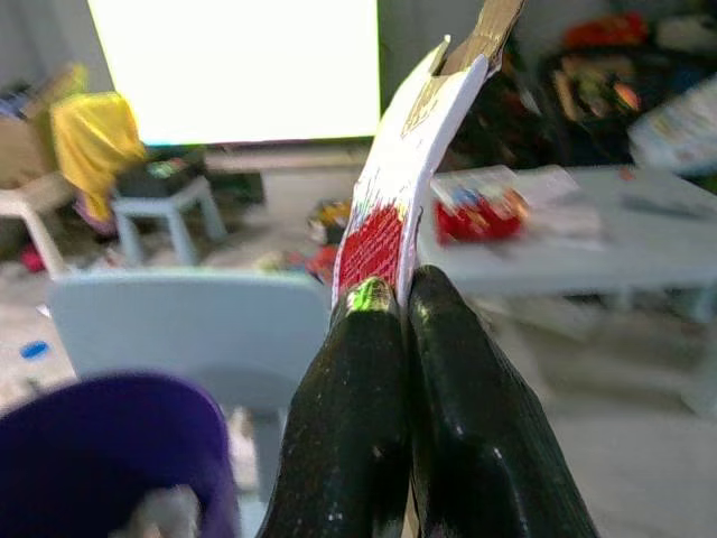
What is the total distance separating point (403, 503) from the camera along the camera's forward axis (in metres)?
0.062

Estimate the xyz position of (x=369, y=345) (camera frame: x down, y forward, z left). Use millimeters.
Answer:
(12, 66, -2)

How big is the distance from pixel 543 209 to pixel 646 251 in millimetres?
218

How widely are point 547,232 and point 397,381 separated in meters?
0.936

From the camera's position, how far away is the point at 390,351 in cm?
6.6

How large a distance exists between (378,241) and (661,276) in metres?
0.914

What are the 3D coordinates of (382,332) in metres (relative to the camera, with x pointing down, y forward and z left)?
(0.011, 0.069, -0.004)

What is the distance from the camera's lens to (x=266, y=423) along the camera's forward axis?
60.9cm

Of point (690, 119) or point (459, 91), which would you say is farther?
point (690, 119)

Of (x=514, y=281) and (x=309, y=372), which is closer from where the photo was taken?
(x=309, y=372)

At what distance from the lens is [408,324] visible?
0.260ft

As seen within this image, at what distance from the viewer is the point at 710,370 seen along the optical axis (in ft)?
3.193

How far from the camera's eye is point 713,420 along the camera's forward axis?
101.6 centimetres

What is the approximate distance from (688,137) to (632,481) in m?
0.947

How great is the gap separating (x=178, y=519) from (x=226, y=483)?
19.6 cm

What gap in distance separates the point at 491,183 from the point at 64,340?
0.925 meters

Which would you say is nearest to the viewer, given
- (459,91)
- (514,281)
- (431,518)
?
(431,518)

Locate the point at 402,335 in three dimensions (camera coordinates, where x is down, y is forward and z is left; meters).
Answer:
(0.013, 0.079, -0.009)

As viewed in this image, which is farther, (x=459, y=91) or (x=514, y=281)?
(x=514, y=281)

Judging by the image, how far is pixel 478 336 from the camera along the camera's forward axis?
0.226 ft

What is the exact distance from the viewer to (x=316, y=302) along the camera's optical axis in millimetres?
520

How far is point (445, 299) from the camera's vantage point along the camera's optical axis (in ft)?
0.252

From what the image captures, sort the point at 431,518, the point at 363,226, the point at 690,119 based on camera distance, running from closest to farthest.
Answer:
the point at 431,518 < the point at 363,226 < the point at 690,119
